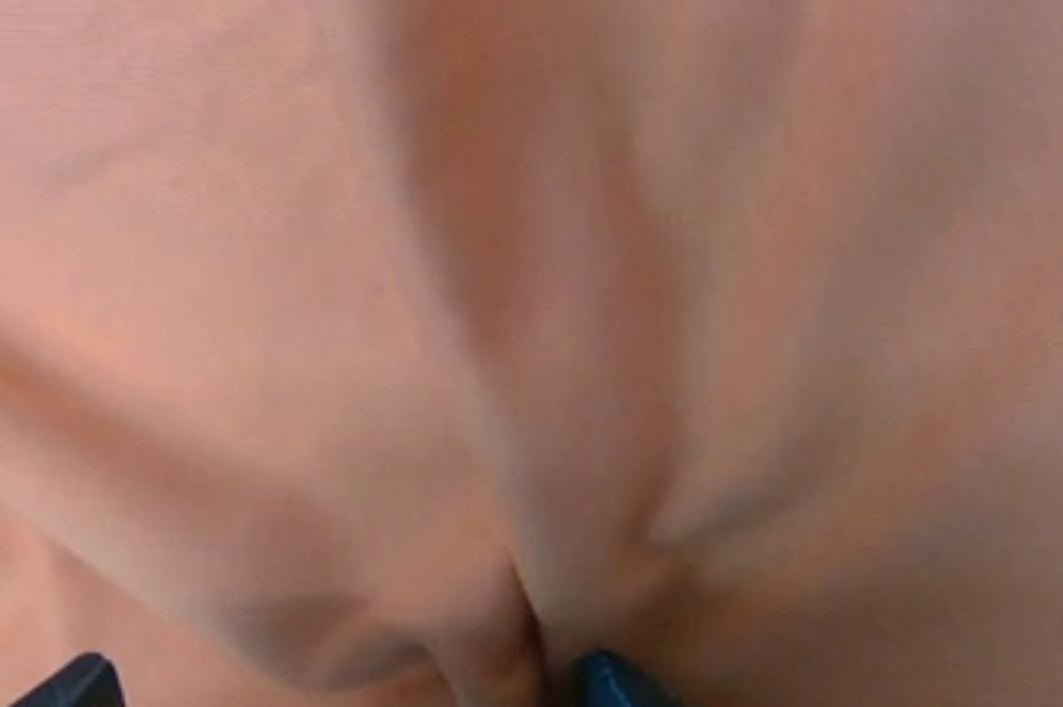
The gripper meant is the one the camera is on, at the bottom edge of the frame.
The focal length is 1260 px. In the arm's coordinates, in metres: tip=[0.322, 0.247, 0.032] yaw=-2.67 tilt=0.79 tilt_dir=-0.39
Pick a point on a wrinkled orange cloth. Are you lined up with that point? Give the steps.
Wrinkled orange cloth: pixel (340, 238)
Spot straight below the gripper: (398, 651)
Offset right in the image: about -0.010 m
Offset up in the image: about 0.050 m
Image right, in the arm's axes = (cos(yaw), sin(yaw)) = (cos(-2.67), sin(-2.67)) = (-0.891, -0.454)
Image up, in the arm's axes = (-sin(yaw), cos(yaw)) = (0.454, -0.891)
Move = offset right * image right + offset up * image up = -0.010 * (-0.891, -0.454) + 0.050 * (0.454, -0.891) = (0.032, -0.040) m
Target = tip + move = (0.322, 0.247) + (0.032, -0.040) = (0.354, 0.207) m
Length of the move = sqrt(0.032^2 + (-0.040)^2) = 0.051 m
Lined up (within 0.02 m)? 0.051 >= 0.02, so no
